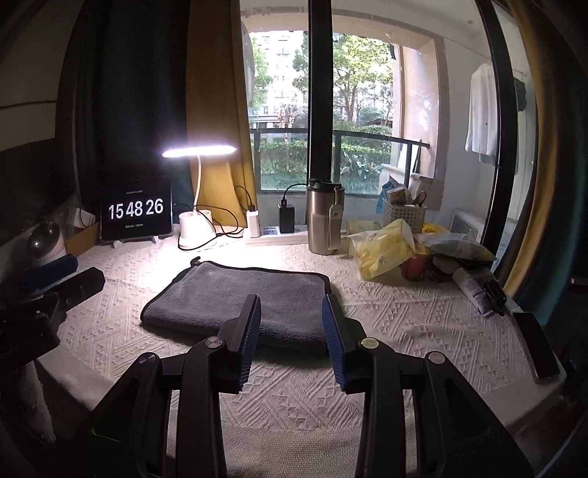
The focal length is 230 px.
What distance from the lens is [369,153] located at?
2217 mm

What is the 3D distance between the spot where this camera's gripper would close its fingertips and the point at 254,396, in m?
0.166

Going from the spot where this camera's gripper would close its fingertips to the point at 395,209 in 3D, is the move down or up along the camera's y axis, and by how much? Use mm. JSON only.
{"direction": "up", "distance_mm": 113}

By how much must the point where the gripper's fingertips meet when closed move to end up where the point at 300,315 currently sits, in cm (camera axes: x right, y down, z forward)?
(1.2, 7.3, 19.0)

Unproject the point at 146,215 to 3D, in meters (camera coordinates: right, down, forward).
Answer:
(-0.433, -0.075, 0.573)

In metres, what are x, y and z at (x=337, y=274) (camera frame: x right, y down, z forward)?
(0.094, 0.070, 0.451)

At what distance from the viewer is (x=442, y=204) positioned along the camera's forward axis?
2009 mm

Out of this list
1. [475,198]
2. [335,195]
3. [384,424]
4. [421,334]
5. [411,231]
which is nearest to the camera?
[384,424]

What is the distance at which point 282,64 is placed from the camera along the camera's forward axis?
0.625 metres

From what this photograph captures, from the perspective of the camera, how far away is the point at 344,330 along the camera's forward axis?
3.39 inches

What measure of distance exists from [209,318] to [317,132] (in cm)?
58.9

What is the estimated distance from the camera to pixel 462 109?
150.9 cm

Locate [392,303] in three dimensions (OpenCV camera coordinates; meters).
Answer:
(0.176, 0.108, 0.354)

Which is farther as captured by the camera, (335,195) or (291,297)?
(335,195)

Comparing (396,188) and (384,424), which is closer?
(384,424)

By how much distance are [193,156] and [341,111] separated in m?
2.215

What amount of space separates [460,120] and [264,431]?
2.659 m

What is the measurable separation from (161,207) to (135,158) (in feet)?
0.655

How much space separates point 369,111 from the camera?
7.145ft

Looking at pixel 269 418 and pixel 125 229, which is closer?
pixel 269 418

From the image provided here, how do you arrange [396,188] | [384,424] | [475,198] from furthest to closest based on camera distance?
[475,198]
[396,188]
[384,424]

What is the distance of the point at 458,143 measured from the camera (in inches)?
66.81

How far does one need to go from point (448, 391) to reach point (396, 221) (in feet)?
1.345

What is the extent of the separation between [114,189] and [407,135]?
113.73 inches

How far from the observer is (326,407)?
194 millimetres

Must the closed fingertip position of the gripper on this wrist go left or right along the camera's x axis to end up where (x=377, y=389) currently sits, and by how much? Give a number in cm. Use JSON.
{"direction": "right", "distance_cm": 2.5}

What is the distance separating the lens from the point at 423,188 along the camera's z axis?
1.988 m
